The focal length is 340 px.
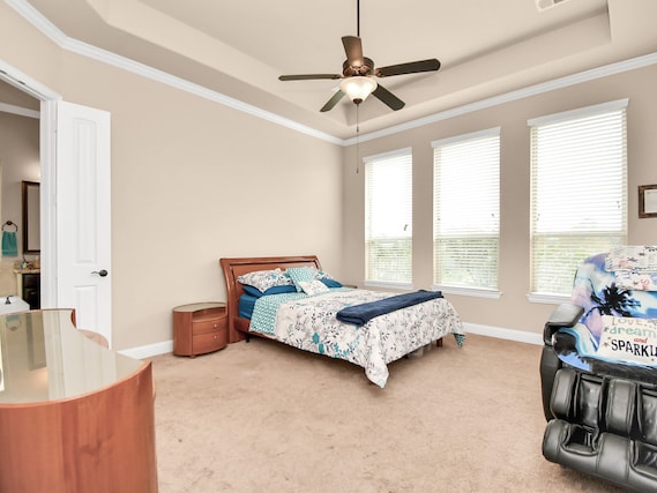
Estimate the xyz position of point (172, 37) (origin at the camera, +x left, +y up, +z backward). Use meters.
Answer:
(1.52, 2.04, -3.37)

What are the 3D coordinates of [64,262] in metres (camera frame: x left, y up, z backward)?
(2.29, -0.14, -2.99)

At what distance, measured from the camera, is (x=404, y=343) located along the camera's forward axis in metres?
3.14

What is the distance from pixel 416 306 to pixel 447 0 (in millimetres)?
2830

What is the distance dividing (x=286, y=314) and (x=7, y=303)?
10.1ft

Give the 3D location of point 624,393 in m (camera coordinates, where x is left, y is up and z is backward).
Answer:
(-1.46, -0.73, -1.69)

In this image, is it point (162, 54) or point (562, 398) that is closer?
point (562, 398)

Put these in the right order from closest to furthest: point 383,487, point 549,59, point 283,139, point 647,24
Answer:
point 383,487
point 647,24
point 549,59
point 283,139

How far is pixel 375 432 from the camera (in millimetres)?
2224

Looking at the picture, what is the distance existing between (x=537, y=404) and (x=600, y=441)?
103 cm

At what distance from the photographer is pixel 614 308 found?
7.42 ft

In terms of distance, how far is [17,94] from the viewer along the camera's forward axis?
4131 millimetres

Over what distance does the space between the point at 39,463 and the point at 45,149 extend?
312 centimetres

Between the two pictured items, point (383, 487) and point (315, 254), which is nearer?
point (383, 487)

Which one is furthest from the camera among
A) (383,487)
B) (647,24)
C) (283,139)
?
(283,139)

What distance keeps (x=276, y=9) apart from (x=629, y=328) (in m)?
3.72

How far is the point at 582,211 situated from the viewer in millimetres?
3790

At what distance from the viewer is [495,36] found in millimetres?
3565

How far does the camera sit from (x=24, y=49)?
2687 millimetres

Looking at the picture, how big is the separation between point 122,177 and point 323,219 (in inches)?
121

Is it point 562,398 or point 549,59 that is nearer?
point 562,398

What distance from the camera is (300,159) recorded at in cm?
541

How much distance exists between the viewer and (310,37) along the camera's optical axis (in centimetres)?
359
